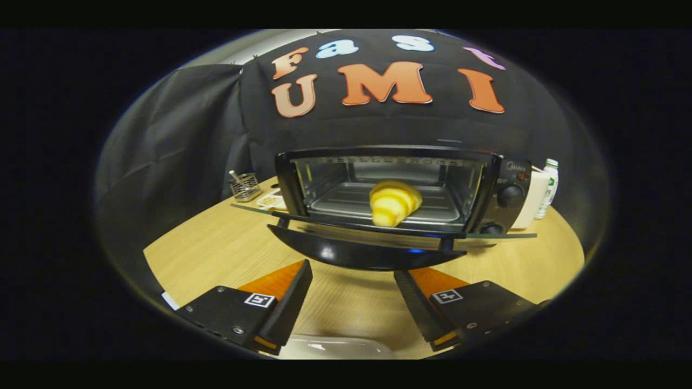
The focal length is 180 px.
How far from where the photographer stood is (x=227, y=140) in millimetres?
848

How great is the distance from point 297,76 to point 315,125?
0.350m

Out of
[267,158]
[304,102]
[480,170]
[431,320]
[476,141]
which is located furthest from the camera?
[267,158]

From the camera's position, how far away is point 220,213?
1.643ft

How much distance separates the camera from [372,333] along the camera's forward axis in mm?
145

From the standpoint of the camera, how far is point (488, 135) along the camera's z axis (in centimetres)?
54.1

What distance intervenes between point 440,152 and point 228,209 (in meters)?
0.648

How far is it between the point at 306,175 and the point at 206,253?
327 mm

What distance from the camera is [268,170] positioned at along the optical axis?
1100 millimetres

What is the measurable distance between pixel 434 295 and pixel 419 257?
0.100 ft

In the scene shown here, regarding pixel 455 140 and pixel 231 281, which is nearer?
pixel 231 281

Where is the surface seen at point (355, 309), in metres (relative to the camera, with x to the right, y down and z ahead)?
(0.006, 0.154, 0.182)

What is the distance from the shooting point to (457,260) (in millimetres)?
232

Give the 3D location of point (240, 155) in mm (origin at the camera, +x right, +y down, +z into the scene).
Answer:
(-718, -342, 954)

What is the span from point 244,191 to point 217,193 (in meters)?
0.556

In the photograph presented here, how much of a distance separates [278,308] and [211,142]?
1.156 metres

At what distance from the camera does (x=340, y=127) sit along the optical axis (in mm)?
783

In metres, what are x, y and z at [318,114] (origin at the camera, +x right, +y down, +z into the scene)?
(-0.163, -0.502, 0.775)

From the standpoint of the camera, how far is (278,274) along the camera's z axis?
0.117 m

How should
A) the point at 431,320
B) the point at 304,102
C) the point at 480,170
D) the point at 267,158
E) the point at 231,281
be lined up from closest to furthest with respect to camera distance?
the point at 431,320
the point at 480,170
the point at 231,281
the point at 304,102
the point at 267,158

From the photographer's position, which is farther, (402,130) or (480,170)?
(402,130)

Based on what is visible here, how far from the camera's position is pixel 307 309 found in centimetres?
18.5

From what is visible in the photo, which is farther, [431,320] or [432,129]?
[432,129]
